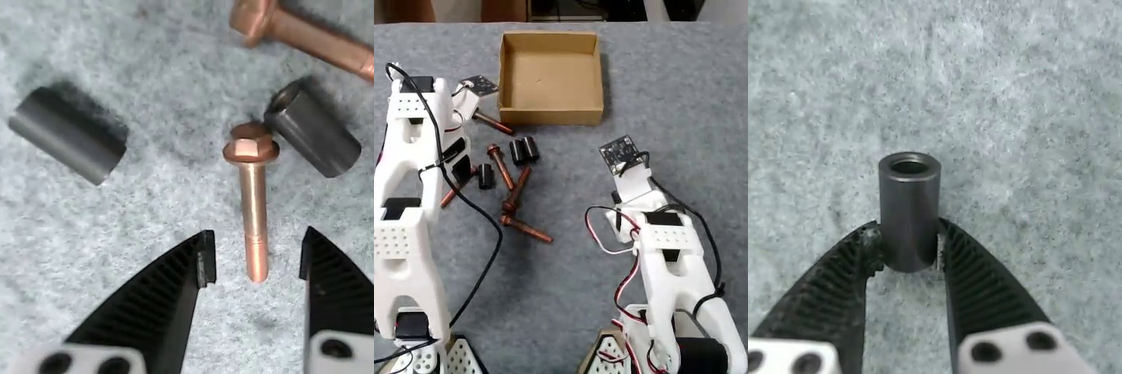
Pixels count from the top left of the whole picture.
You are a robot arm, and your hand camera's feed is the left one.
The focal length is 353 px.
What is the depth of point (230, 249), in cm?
16.2
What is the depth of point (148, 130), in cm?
13.0
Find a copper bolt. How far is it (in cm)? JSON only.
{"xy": [254, 205], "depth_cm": 13.5}
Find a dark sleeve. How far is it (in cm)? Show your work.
Location: (313, 131)
Edges: (278, 91), (345, 172)
Apparent size = √((345 − 278)² + (172 − 91)²) = 105 px
Physical size ≈ 3.8 cm
Depth = focal length × physical size ÷ apparent size = 353 × 3.8 ÷ 105 = 12.8 cm
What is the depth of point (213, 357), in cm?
19.6
